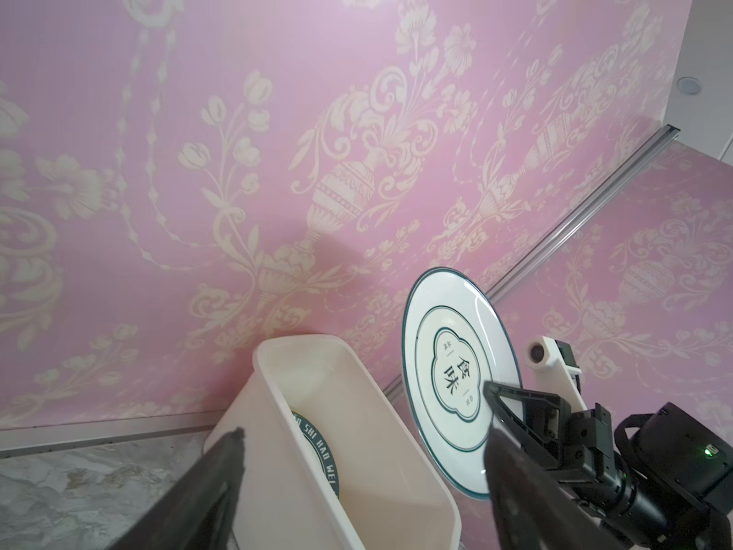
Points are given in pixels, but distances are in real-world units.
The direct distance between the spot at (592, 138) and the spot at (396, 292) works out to 18.5 inches.
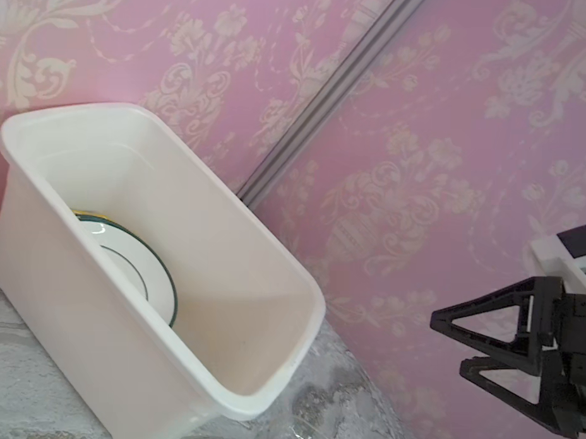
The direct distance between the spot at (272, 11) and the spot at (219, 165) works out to 11.1 inches.
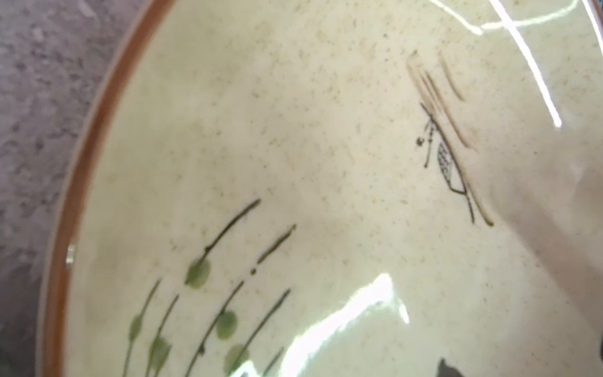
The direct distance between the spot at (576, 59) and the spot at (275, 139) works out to 4.1 inches.
